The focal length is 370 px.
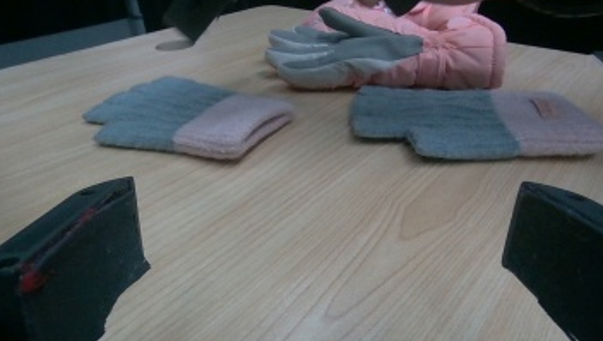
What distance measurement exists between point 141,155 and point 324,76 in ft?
0.540

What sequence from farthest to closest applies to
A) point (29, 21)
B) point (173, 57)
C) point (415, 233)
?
point (29, 21)
point (173, 57)
point (415, 233)

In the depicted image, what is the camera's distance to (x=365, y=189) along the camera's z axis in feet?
0.713

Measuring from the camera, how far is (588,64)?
0.387 m

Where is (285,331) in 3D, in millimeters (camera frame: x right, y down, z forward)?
(-6, 62, 142)

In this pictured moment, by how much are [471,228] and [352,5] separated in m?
0.330

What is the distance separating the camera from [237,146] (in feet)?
0.784

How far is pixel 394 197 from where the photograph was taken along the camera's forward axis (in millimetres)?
210

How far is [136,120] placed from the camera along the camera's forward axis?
0.902 feet

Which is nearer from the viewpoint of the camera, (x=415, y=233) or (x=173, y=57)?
(x=415, y=233)

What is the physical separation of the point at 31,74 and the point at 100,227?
42.4cm

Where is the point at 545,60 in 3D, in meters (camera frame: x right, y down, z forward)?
(0.254, -0.114, 0.398)

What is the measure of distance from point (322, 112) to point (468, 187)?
0.426 ft

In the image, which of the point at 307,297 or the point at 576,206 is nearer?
the point at 576,206

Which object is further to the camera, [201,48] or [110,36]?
[110,36]

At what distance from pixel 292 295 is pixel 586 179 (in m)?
0.191

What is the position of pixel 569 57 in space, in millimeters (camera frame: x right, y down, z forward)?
(285, -120, 407)

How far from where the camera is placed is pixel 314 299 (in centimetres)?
15.4

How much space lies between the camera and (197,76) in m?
0.379

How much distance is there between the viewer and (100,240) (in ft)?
0.243

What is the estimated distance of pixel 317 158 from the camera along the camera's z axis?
0.803ft

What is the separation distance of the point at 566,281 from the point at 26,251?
10.0 cm

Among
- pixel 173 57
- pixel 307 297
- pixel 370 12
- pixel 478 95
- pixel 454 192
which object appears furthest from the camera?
pixel 173 57
